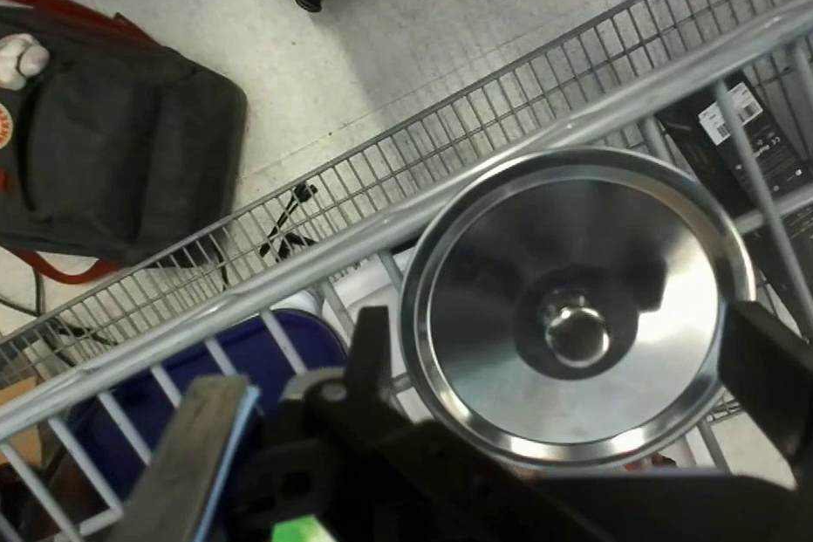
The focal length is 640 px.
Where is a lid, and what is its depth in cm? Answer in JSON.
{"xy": [578, 273], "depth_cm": 15.9}
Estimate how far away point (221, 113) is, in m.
0.82
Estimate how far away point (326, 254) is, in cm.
19.1
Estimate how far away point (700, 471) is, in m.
0.10
